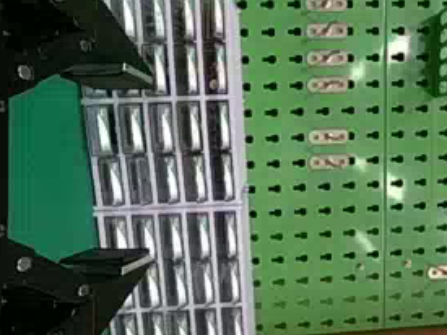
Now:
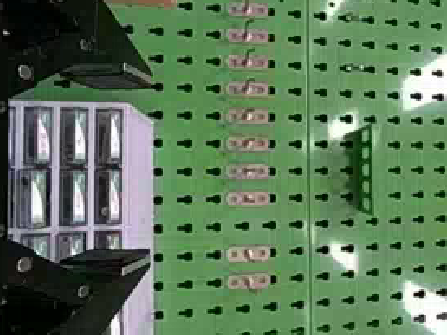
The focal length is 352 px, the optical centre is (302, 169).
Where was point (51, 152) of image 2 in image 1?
[165, 28]
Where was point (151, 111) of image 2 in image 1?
[237, 0]
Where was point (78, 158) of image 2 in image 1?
[188, 33]
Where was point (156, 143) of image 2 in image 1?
[243, 33]
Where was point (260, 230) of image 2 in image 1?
[340, 114]
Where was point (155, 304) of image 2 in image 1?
[248, 181]
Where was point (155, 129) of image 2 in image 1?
[240, 18]
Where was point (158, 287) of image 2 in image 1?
[250, 165]
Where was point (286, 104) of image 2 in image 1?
out of view
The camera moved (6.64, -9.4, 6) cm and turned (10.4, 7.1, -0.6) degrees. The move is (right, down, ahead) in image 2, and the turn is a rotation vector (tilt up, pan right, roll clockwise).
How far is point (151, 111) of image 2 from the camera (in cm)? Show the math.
In image 1: (237, 0)
Lens distortion: small
Corrected for the turn = (237, 0) rotated by (-10.4, -7.1, 0.6) degrees = (198, 69)
Shift in x = 198 - 151 = 47 px
Pixels from centre = 198 - 302 = -104 px
Depth = (focal length * move right - pixels from centre * move ahead) / shift = (352 * 6.64 - (-104) * 6) / 47 = (2337.28 - (-624)) / 47 = 2961.28 / 47 = 63.0 cm
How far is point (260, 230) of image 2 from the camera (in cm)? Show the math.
In image 1: (340, 114)
Lens distortion: small
Corrected for the turn = (340, 114) rotated by (-10.4, -7.1, 0.6) degrees = (296, 179)
Shift in y = 179 - 230 = -51 px
Pixels from centre = 179 - 169 = 10 px
Depth = (focal length * move down - pixels from centre * move ahead) / shift = (352 * (-9.4) - 10 * 6) / (-51) = (-3308.8 - 60) / (-51) = -3368.8 / (-51) = 66.1 cm
